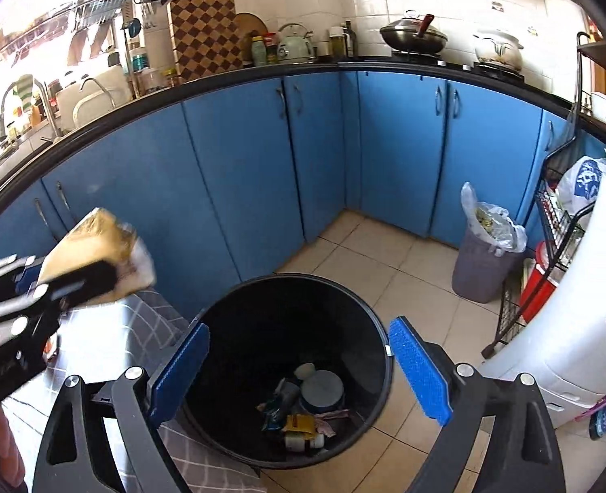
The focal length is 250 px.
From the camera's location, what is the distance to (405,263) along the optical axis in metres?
1.025

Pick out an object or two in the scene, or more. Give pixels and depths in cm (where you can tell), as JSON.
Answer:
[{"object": "grey lined bin", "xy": [485, 261], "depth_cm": 68.1}, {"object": "blue wrapper", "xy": [275, 406], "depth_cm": 35.5}, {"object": "wire rack", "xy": [558, 228]}, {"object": "white appliance", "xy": [574, 342]}, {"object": "black bin", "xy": [295, 279], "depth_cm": 29.9}]

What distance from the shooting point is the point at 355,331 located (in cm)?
28.9

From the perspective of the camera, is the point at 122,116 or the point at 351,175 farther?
the point at 351,175

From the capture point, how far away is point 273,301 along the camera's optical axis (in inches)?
12.59

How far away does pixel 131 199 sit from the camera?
47.3cm

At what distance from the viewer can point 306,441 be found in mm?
311

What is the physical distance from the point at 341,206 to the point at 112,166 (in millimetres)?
1072

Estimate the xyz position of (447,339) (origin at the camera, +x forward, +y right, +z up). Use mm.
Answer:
(723, 508, -321)

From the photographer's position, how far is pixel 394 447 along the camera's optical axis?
48.5 cm

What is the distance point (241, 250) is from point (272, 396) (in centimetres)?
54.1

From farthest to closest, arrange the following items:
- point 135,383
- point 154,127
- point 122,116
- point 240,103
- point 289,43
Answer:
point 289,43, point 240,103, point 154,127, point 122,116, point 135,383

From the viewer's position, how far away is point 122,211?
46.1 cm

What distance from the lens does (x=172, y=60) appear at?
2.431 feet

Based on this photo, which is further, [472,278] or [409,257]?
[409,257]

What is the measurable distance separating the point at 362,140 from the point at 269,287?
0.943 m

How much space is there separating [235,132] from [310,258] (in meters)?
0.641

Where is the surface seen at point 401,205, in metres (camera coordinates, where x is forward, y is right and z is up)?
(1.089, 0.458, 0.191)
